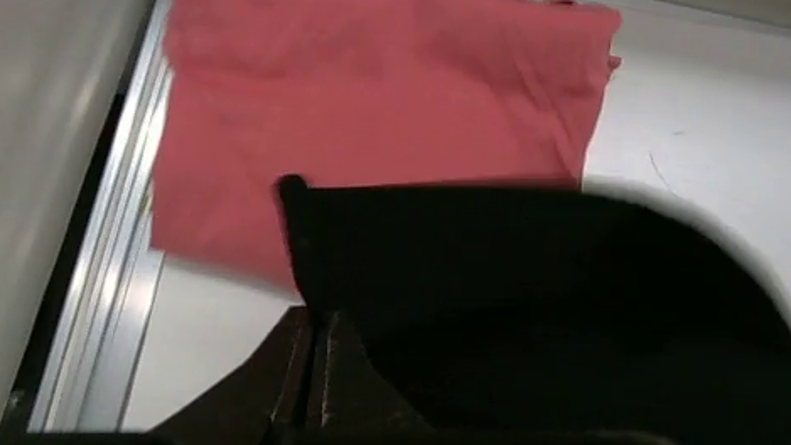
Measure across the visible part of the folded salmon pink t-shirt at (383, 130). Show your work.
Physical size ≈ 25.1 cm
Edges: (168, 111), (586, 148)
Apparent size = √((586 - 168)² + (148 - 111)²) = 420 px
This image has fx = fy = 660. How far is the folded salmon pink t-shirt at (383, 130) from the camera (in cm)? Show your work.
Depth = focal length · physical size / apparent size = 660 · 25.1 / 420 = 39.4 cm
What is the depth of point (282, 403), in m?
0.090
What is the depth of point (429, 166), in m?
0.389
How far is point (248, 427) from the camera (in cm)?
8.1
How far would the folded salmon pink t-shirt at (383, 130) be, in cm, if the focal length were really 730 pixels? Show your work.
Depth = focal length · physical size / apparent size = 730 · 25.1 / 420 = 43.6 cm
